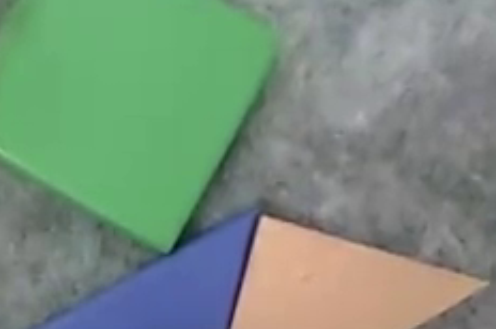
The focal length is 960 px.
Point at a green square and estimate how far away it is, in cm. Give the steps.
Location: (122, 73)
Endpoints: (5, 18), (227, 145)
Size in the image = sqrt((227 - 5)^2 + (145 - 18)^2) = 256 px
Physical size: about 3.6 cm
Distance = focal length * physical size / size in the image = 960 * 3.6 / 256 = 13.5 cm
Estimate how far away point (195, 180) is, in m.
0.14
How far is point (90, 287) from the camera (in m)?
0.14
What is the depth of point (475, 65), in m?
0.15
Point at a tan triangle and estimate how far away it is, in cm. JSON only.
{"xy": [326, 300], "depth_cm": 13.9}
